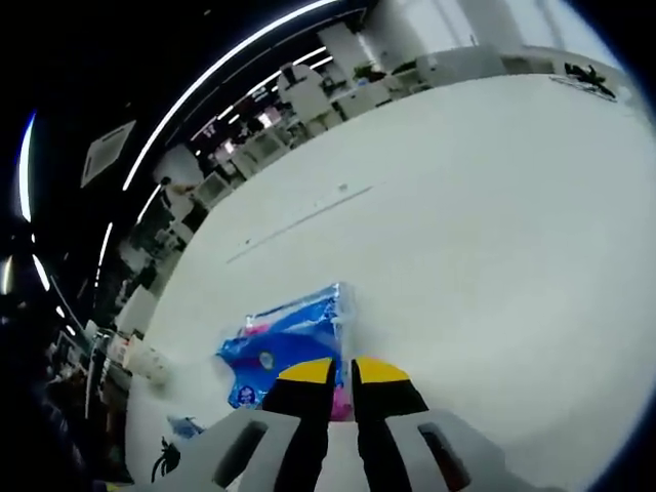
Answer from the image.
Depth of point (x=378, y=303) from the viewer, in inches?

about 6.6 inches

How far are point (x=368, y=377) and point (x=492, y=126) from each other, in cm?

about 40.6 centimeters

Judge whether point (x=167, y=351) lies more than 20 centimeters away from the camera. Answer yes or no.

yes

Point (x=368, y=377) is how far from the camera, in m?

about 0.086 meters

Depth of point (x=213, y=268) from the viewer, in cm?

about 40.5 centimeters

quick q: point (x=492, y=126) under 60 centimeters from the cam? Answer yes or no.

yes

